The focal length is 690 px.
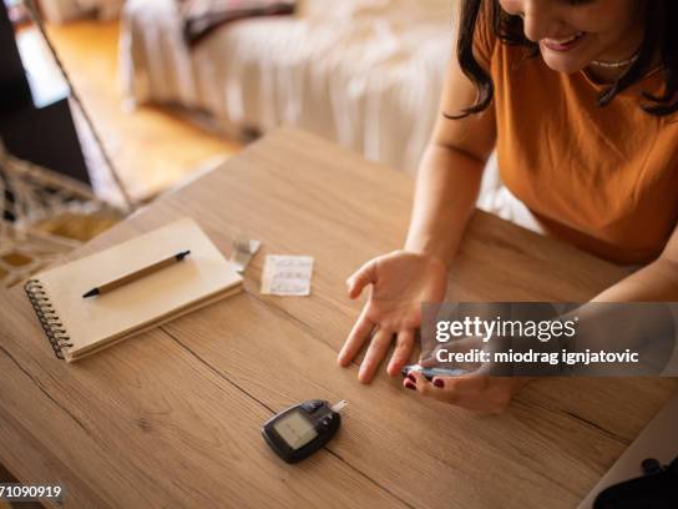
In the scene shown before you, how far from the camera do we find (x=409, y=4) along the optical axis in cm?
239

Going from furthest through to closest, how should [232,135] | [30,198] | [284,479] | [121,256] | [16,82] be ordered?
[232,135] → [16,82] → [30,198] → [121,256] → [284,479]

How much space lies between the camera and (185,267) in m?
1.00

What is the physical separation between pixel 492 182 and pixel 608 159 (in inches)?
28.6

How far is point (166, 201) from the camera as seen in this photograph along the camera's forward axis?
44.9 inches

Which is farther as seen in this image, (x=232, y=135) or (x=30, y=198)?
(x=232, y=135)

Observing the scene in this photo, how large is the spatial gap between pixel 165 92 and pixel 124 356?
83.5 inches

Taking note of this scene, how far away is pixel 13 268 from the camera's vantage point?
1503 millimetres

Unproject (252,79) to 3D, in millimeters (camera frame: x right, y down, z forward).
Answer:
(-304, -616, 2421)

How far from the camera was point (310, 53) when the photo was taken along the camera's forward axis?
88.4 inches

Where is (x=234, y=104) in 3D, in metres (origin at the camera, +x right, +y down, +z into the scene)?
(-0.38, -0.55, 2.54)

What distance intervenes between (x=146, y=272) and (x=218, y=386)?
0.23 m

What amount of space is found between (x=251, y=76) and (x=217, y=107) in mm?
284

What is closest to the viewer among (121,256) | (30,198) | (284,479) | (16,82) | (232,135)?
(284,479)

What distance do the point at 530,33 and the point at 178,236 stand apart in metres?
0.58

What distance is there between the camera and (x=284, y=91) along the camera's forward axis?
2356mm

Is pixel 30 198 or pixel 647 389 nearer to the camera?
pixel 647 389

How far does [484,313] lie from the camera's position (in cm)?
93

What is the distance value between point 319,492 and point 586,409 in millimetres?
334

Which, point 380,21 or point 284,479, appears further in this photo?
point 380,21

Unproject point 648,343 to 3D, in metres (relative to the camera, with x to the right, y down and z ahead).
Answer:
(0.40, 0.11, 0.88)

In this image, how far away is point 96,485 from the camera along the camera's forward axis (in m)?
0.77

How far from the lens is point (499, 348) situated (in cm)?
86
